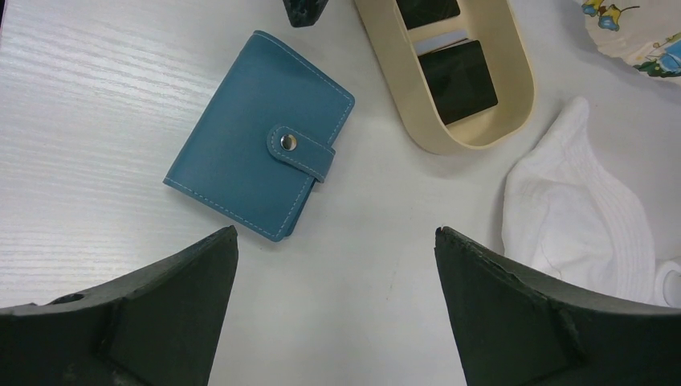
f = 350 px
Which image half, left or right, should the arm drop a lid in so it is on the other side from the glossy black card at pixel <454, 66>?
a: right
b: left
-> b
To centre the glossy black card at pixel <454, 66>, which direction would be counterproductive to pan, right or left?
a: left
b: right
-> a
